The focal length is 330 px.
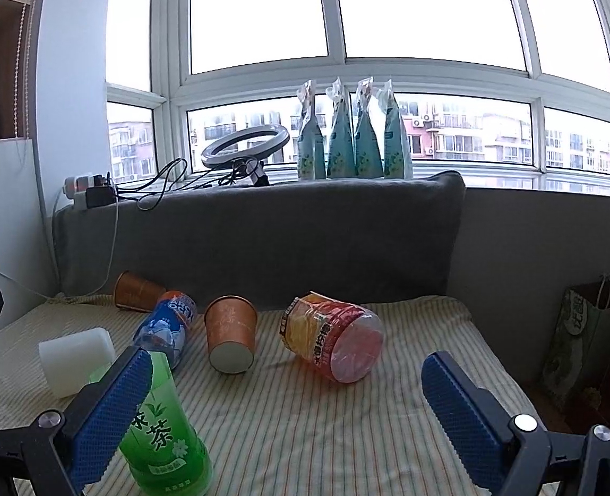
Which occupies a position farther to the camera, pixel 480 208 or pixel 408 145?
pixel 408 145

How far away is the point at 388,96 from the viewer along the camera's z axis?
629 millimetres

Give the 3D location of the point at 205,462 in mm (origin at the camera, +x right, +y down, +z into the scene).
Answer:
(-73, 162, 201)

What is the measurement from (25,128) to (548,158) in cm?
182.2

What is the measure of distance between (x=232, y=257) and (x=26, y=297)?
51.4cm

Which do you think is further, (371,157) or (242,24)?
(242,24)

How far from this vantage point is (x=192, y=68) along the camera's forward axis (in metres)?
1.204

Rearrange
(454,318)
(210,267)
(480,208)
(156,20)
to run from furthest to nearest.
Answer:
(156,20)
(210,267)
(480,208)
(454,318)

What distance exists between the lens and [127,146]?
1.066 meters

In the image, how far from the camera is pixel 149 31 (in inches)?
42.78

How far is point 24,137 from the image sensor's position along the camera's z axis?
0.522 meters

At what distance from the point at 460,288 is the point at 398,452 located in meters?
0.373

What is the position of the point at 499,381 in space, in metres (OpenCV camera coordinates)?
(0.212, 0.140, 0.287)

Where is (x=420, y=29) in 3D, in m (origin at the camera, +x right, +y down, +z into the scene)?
(0.491, -0.904, 1.082)

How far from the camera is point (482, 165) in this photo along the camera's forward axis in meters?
1.188

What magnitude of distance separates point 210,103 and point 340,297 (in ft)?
3.469

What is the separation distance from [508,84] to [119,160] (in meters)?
1.567

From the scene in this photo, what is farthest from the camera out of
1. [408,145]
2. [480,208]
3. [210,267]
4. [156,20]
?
[156,20]

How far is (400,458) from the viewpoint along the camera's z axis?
0.223 meters

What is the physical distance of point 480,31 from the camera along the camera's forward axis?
1.043 meters

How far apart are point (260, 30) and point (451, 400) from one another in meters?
1.434

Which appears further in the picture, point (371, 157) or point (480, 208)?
point (371, 157)

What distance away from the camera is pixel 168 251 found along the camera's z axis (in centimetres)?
55.7
